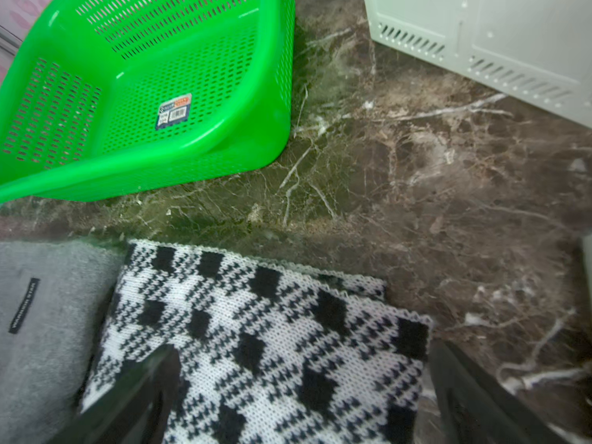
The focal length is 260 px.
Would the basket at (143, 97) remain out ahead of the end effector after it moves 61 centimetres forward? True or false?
false
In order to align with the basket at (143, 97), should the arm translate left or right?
left
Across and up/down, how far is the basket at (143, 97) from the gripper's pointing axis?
21.9 centimetres to the left, 5.4 centimetres up
